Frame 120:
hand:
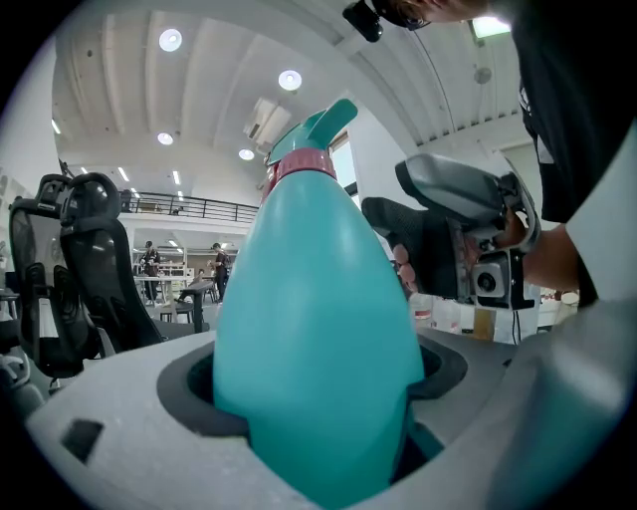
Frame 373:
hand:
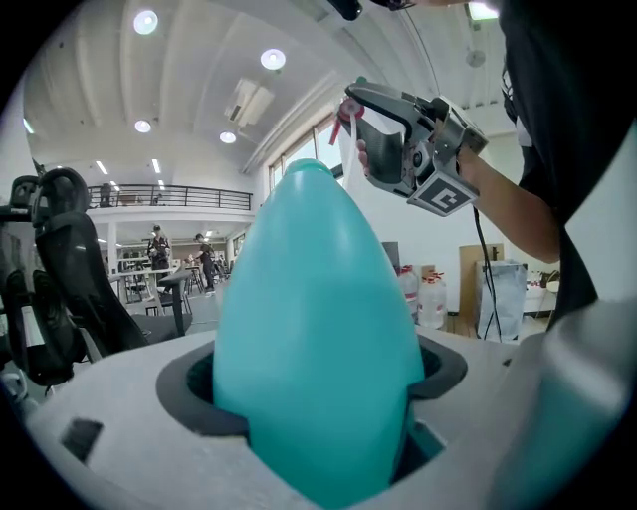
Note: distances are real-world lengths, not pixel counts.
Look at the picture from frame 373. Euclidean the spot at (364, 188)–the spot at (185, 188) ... 5.81m
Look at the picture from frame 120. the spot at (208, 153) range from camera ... 4.31m
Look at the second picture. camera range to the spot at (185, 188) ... 3.97m
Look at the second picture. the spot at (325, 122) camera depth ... 3.48m
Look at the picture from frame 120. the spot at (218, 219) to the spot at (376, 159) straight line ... 5.56m
